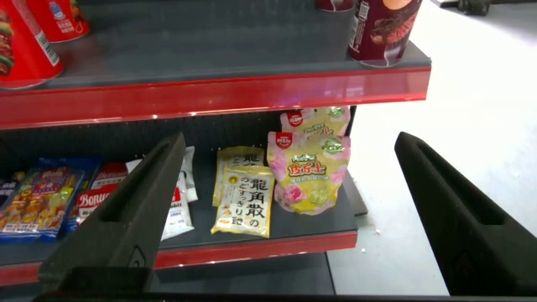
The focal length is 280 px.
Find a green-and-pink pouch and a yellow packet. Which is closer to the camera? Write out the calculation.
Green-and-pink pouch: pixel (310, 164), depth: about 60.2 cm
Yellow packet: pixel (243, 201), depth: about 68.0 cm
Comparison: 60.2 < 68.0
Closer to the camera: green-and-pink pouch
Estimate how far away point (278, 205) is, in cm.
69.9
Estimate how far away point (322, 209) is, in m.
0.689
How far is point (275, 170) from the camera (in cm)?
62.0
